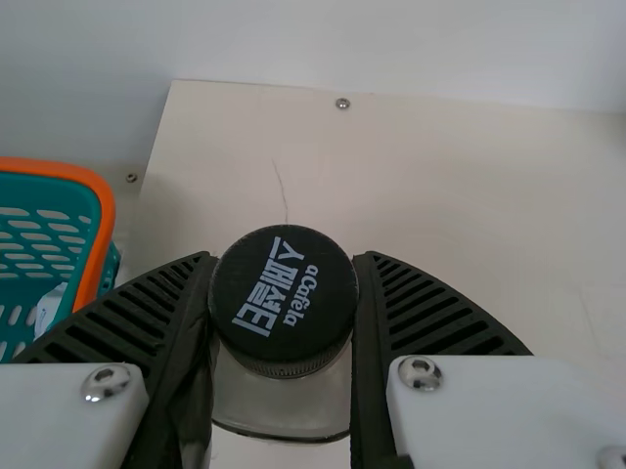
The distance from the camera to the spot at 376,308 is 4 inches.
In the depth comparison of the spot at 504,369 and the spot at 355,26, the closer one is the spot at 504,369.
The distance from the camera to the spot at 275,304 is 4 inches.
